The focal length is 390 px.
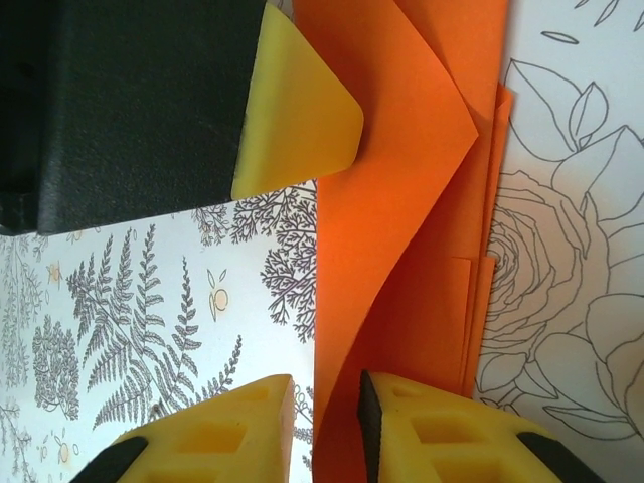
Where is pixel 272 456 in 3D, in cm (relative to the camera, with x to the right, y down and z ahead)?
(-0.8, 3.2, 5.8)

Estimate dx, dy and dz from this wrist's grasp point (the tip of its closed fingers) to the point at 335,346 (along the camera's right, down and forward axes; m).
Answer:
(0.001, -0.009, 0.006)

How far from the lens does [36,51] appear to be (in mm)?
67

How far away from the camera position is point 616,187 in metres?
0.074

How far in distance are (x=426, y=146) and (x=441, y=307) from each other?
0.122 feet

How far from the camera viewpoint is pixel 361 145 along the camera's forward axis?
102 millimetres

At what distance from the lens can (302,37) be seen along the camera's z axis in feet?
0.238

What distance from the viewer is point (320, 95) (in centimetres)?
8.1

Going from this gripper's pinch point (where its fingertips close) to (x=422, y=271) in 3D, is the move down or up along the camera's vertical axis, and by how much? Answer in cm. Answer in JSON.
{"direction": "up", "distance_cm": 2.9}

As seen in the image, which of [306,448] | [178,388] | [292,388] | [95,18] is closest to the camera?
[95,18]

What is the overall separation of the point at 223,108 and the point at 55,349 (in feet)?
0.713

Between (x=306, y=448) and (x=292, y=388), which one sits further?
(x=306, y=448)

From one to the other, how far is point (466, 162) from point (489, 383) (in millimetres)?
48

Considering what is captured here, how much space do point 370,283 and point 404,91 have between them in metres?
0.048

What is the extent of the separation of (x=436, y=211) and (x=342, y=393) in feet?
0.162

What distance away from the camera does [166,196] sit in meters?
0.072

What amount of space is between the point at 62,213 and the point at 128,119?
0.021m

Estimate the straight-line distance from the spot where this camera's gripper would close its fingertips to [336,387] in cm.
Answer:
0.3

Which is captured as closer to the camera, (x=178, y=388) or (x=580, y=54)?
(x=580, y=54)

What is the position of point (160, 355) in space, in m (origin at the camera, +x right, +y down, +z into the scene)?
(-0.066, 0.046, 0.157)

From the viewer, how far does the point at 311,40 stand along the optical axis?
0.386ft

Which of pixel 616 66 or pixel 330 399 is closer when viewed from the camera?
pixel 616 66

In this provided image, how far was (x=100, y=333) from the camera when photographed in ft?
0.621

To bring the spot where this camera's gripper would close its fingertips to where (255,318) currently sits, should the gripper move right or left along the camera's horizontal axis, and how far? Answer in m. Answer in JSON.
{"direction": "left", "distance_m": 0.024}

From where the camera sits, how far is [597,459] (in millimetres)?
71

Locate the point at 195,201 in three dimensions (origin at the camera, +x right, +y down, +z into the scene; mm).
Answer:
(-24, -7, 73)

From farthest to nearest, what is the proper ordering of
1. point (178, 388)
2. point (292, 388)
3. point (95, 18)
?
1. point (178, 388)
2. point (292, 388)
3. point (95, 18)
